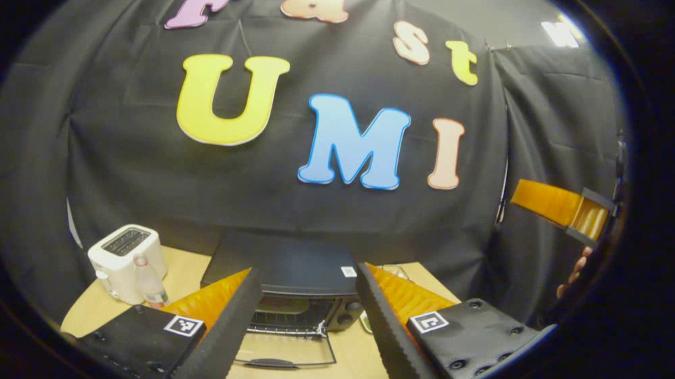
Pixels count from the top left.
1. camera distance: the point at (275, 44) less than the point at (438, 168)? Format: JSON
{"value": true}
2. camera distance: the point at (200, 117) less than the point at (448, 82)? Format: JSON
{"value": true}
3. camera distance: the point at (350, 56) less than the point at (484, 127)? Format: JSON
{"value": true}
